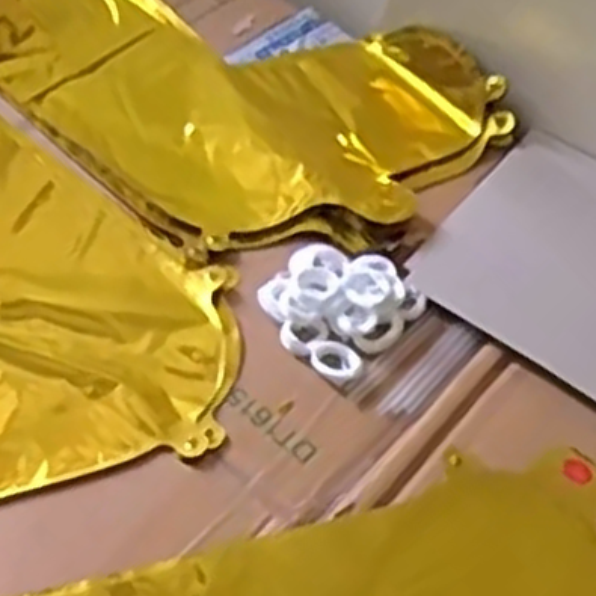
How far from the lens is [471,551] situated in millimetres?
520

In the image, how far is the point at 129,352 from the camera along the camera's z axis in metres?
0.562

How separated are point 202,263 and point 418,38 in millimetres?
250

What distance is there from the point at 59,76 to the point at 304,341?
0.256 m

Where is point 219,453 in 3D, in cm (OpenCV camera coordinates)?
(-4.0, 7.9, 53.6)

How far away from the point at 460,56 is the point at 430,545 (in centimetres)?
35.0

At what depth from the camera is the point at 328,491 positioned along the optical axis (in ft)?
1.751

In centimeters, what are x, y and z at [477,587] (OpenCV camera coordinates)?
(8.4, 13.7, 50.7)

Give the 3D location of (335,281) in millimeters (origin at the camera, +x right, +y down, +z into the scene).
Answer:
(21, -9, 606)

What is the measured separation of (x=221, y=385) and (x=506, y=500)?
0.157 m

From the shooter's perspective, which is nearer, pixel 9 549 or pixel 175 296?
pixel 9 549

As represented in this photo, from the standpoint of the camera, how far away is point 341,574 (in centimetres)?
50.3

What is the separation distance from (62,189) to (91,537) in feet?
0.741

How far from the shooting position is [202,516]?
0.514m

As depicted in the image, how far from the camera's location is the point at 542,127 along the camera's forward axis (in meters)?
0.724

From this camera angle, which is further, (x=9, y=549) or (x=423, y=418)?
(x=423, y=418)

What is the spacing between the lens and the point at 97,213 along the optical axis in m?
0.623

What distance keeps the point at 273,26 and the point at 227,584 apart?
1.402ft

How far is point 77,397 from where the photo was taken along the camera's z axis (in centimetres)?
53.9

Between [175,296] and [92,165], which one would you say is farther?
[92,165]

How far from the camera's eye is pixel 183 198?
646mm

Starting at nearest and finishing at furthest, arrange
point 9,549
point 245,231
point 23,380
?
point 9,549
point 23,380
point 245,231

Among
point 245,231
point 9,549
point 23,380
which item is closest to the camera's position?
point 9,549
